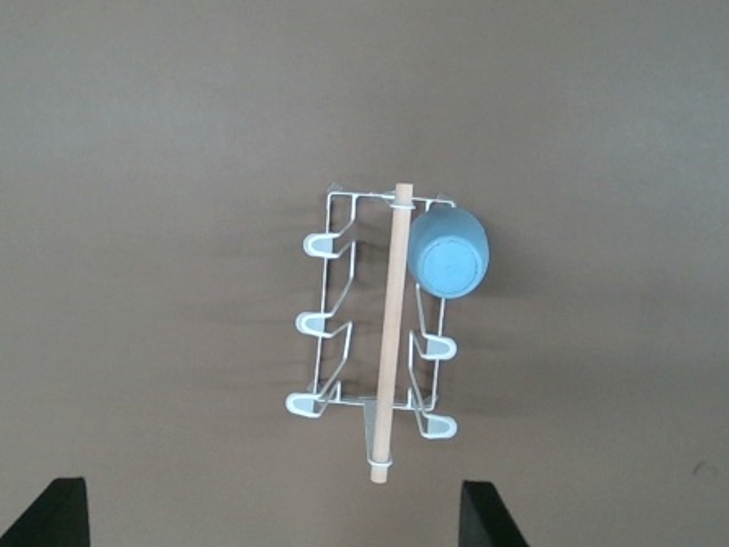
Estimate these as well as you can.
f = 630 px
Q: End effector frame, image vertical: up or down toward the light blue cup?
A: Up from the camera's view.
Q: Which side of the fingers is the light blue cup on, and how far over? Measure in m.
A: Approximately 0.12 metres to the right.
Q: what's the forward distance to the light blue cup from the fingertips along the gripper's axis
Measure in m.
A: 0.36 metres ahead.
